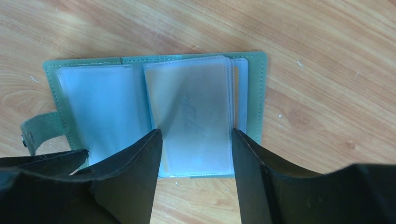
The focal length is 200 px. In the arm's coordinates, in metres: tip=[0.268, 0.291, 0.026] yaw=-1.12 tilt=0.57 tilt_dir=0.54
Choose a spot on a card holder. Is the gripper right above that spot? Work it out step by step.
Card holder: at (255, 93)
Spot straight below the gripper: (188, 132)
Error right in the picture ≈ 0.051 m
Error up in the picture ≈ 0.029 m
Picture right, in the arm's axes = (cos(yaw), sin(yaw)) = (cos(-1.12), sin(-1.12)) = (0.436, -0.900)
Picture up, in the arm's axes = (-sin(yaw), cos(yaw)) = (0.900, 0.436)
Move = error right * picture right + error up * picture up = 0.051 * (0.436, -0.900) + 0.029 * (0.900, 0.436) = (0.048, -0.033) m
Goal = tip + move = (0.268, 0.291) + (0.048, -0.033) = (0.316, 0.258) m
Length of the move = sqrt(0.048^2 + (-0.033)^2) = 0.058 m
Lined up (within 0.02 m)? 0.058 >= 0.02, so no
